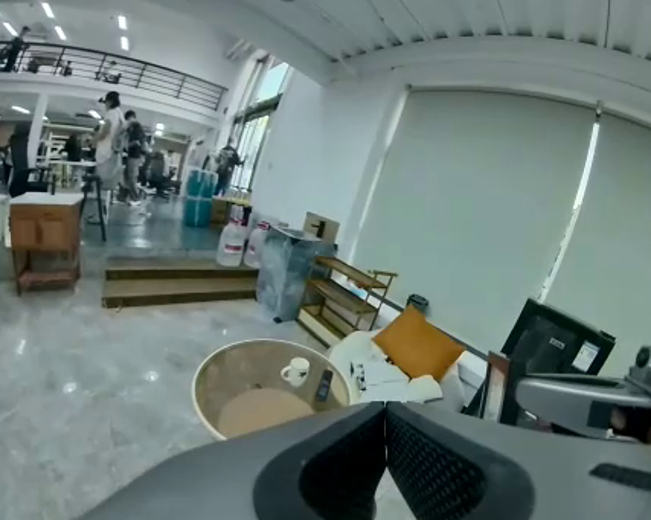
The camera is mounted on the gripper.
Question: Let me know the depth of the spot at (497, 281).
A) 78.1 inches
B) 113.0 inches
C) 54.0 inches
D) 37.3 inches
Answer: C) 54.0 inches

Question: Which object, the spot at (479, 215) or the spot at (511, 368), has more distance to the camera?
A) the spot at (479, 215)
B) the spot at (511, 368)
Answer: A) the spot at (479, 215)

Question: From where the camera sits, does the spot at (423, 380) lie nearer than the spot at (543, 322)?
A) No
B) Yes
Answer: A) No

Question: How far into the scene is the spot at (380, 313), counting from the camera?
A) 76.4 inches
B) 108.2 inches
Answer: A) 76.4 inches

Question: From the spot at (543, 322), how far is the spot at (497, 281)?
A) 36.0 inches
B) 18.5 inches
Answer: A) 36.0 inches

